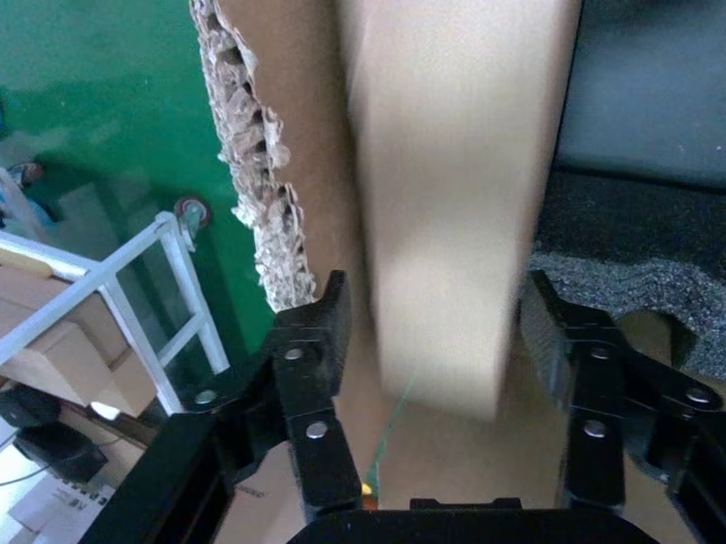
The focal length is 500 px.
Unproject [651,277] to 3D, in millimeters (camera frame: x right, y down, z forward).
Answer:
(163, 3, 266)

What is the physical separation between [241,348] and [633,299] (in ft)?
6.23

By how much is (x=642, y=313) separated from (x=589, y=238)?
0.335ft

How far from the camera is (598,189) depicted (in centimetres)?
31.2

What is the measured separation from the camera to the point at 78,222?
1.94 meters

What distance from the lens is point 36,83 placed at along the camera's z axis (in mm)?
1535

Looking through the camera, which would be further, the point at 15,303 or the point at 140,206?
the point at 140,206

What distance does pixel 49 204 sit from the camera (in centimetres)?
194.8

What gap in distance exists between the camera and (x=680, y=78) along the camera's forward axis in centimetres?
28.0

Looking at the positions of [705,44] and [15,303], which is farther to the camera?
[15,303]

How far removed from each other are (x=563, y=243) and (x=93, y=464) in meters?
1.94

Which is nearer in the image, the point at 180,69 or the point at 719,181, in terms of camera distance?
the point at 719,181

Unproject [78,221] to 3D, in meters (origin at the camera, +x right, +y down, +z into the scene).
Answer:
(-1.065, -0.190, 1.936)

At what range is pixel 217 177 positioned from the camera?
145.0 centimetres

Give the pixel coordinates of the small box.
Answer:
(449,170)

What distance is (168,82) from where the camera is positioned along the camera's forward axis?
130.4cm

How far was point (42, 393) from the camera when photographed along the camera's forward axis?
164.9 centimetres

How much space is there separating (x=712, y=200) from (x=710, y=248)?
0.05 metres
